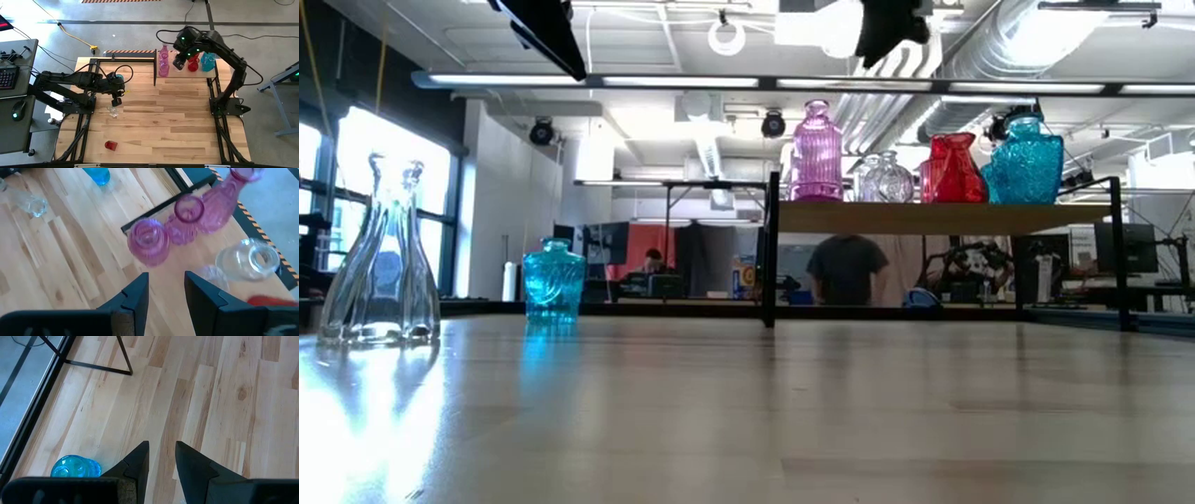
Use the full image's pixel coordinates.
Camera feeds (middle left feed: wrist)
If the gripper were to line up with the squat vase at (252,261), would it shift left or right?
Right for the squat vase at (252,261).

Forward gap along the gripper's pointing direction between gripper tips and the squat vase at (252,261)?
0.078 meters ahead.

